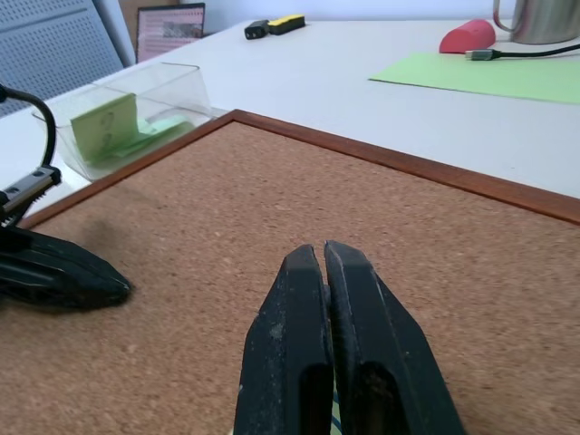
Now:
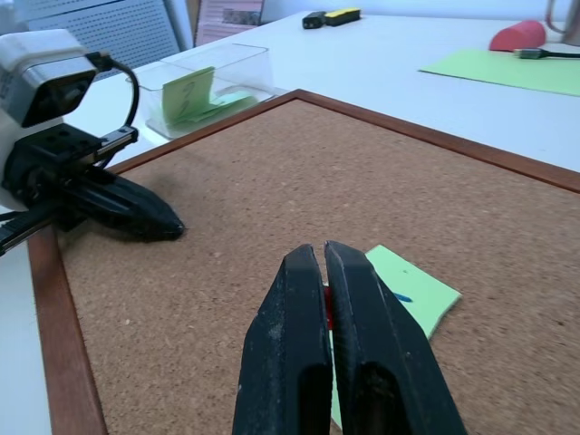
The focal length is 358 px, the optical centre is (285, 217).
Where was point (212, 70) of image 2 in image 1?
[133, 97]
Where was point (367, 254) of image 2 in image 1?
hidden
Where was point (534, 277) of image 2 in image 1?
[534, 349]
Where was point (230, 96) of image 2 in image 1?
[163, 122]
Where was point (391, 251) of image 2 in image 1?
hidden
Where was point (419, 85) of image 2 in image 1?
[367, 95]
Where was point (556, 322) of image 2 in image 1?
[579, 422]
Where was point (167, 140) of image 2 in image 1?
[88, 181]
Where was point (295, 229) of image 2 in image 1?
[232, 300]
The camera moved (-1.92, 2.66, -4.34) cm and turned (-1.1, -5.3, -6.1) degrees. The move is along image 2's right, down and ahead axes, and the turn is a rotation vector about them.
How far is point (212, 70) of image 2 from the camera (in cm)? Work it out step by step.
Same point in image 1: (133, 97)
Lens distortion: small
Without the rotation = (133, 97) rotated by (1.1, 5.3, 6.1) degrees = (183, 80)
Shift in x = 183 - 212 = -29 px
Pixels from centre = 183 - 285 = -102 px
Depth = (focal length · move right - pixels from centre · move ahead) / shift = (358 · (-1.92) - (-102) · (-4.34)) / (-29) = (-687.36 - 442.68) / (-29) = -1130.04 / (-29) = 39.0 cm
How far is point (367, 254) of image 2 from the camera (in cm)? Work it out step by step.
Same point in image 1: hidden, so can't triangulate
Depth ≈ 18.8 cm
